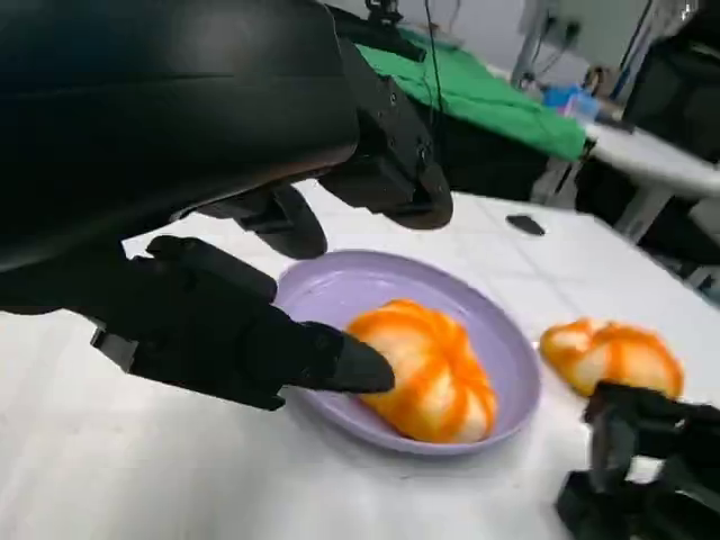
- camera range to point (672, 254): 58.2 inches
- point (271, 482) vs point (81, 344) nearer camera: point (271, 482)
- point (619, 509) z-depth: 9.2 inches
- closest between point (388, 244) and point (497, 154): point (388, 244)
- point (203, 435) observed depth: 9.4 inches
